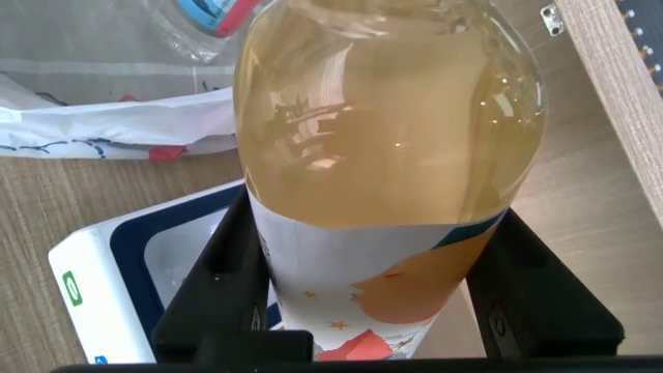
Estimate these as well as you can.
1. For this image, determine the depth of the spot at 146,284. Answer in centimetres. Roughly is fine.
The spot at 146,284 sits about 19 centimetres away.
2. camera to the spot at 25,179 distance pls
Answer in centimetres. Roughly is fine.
19 centimetres or so.
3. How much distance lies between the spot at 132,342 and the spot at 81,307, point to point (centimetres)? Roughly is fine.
approx 4 centimetres
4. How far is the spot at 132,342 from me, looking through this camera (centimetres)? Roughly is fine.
Roughly 18 centimetres.
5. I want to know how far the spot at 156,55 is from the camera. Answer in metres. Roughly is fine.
The spot at 156,55 sits about 0.28 metres away.
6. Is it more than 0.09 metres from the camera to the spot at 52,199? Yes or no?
Yes
